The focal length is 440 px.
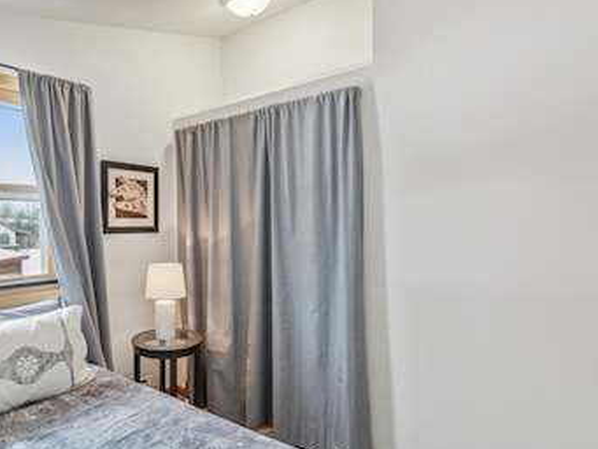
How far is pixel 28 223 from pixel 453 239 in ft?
7.31

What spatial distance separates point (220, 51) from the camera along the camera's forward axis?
3.46 m

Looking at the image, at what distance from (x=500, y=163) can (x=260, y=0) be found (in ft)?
5.14

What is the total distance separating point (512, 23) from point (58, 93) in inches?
86.4

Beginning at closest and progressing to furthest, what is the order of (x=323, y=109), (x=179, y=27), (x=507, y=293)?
(x=507, y=293), (x=323, y=109), (x=179, y=27)

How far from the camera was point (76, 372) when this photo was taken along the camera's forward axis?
1.89 meters

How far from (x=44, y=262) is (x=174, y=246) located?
0.96 metres

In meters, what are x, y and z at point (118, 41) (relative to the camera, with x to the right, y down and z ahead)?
(-1.18, -1.19, 2.69)

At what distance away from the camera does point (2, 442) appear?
55.4 inches

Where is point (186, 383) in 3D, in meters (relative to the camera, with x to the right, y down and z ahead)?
(-0.82, 1.13, 3.03)

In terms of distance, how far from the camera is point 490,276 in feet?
6.99

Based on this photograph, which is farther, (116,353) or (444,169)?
(116,353)

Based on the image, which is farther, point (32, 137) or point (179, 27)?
point (179, 27)

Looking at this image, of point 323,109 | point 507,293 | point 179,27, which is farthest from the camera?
point 179,27

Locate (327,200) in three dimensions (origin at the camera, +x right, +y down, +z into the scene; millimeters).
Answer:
(121, -128, 2491)

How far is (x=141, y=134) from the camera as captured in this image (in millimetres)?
2855

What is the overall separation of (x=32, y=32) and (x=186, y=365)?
233cm

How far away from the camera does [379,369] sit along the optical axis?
2.41 metres

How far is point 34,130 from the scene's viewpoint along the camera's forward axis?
6.94 ft

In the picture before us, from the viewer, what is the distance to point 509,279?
209cm

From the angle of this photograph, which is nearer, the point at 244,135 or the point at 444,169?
the point at 444,169

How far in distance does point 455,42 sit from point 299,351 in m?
1.74

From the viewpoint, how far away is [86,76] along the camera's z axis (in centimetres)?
249
